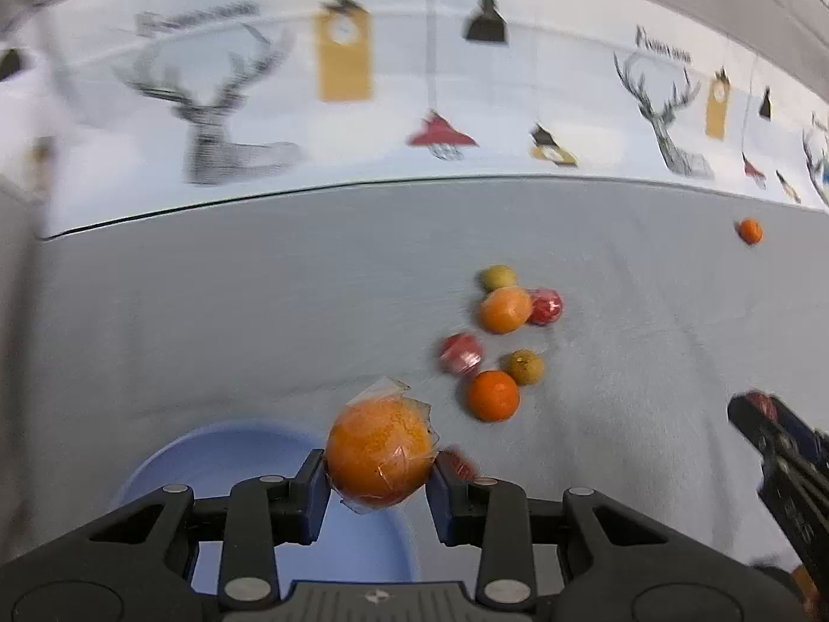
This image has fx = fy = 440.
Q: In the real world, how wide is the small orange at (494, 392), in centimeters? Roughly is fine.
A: 4 centimeters
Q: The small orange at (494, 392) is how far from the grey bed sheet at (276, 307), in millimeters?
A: 180 millimeters
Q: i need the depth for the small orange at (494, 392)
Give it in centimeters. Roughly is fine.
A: 30 centimeters
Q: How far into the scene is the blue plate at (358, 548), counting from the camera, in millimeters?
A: 261 millimeters
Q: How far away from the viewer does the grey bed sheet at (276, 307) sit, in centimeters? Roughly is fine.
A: 34 centimeters
